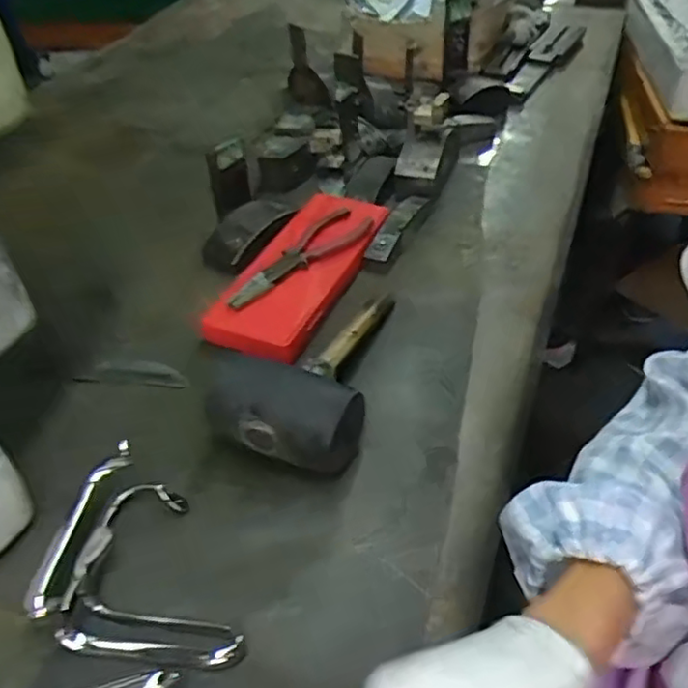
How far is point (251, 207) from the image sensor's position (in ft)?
2.481

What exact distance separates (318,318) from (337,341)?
59 millimetres

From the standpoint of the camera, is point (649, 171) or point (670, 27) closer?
point (649, 171)

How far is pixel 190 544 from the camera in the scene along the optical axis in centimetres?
47.6

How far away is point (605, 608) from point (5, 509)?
0.387 meters

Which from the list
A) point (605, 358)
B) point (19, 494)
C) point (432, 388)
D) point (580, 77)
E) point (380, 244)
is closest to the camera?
point (19, 494)

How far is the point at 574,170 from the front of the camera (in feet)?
2.922

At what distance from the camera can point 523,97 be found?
3.503 feet

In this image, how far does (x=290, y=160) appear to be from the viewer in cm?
85.3

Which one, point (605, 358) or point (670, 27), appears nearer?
point (670, 27)

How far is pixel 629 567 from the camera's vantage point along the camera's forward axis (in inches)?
11.45

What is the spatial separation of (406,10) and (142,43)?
0.529 m

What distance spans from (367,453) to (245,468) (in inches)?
3.83

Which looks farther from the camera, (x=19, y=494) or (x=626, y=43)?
(x=626, y=43)

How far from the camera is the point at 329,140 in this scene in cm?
87.7

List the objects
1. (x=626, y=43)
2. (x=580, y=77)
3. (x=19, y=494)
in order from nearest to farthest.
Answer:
1. (x=19, y=494)
2. (x=580, y=77)
3. (x=626, y=43)

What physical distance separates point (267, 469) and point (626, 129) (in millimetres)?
1197

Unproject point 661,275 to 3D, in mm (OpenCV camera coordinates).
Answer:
(853, -183, 1759)

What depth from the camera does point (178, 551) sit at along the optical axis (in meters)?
0.472

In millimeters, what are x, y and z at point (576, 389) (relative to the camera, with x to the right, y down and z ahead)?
(580, 115, 1634)

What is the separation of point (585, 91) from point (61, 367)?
37.47 inches

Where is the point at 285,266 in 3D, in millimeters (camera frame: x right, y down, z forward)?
(-59, -79, 666)

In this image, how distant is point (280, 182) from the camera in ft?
2.813
